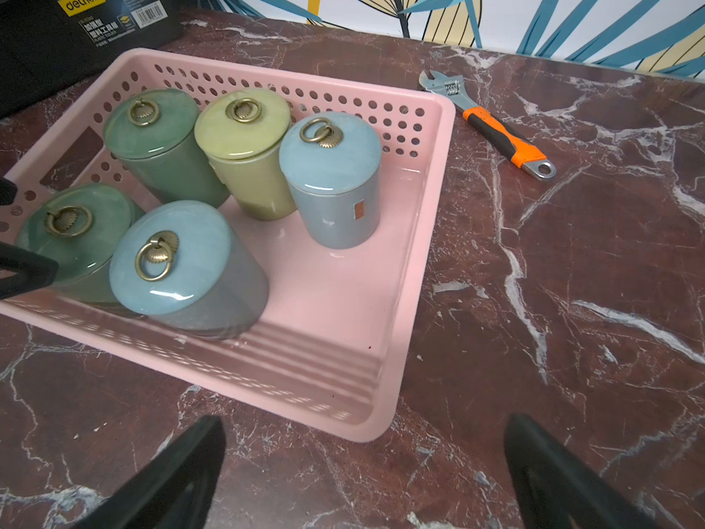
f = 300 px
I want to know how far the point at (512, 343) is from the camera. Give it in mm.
246 mm
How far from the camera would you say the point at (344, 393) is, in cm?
23.8 cm
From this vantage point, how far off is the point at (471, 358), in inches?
9.6 in
